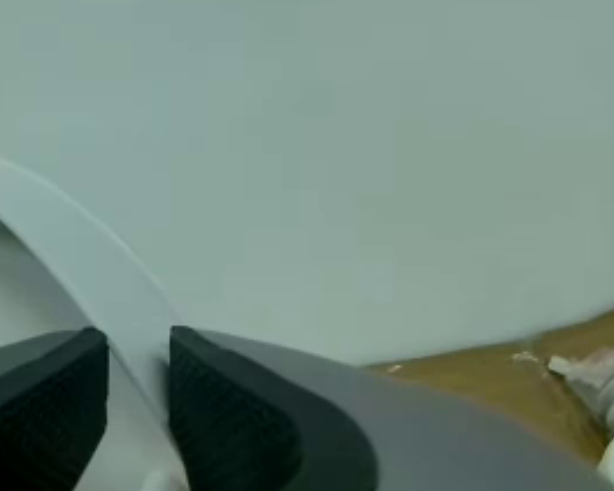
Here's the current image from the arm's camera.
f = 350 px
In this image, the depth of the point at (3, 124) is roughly 0.339 metres.
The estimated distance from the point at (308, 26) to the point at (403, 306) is 0.353 metres.
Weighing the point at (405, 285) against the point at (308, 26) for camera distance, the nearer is the point at (308, 26).
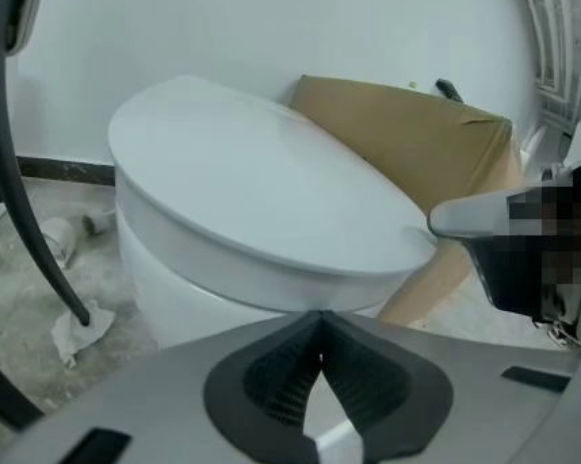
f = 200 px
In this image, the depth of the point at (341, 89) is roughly 0.483 metres.
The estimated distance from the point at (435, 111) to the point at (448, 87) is 1.157 metres.
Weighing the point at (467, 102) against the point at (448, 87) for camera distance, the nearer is the point at (448, 87).
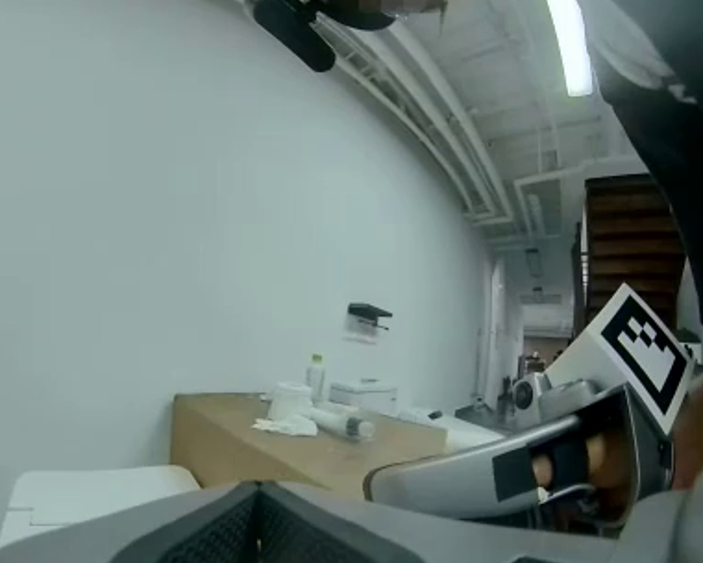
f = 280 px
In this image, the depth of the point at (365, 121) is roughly 1.846 metres.
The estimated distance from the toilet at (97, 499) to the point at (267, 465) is 0.351 metres.
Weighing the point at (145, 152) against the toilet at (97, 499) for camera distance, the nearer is the toilet at (97, 499).
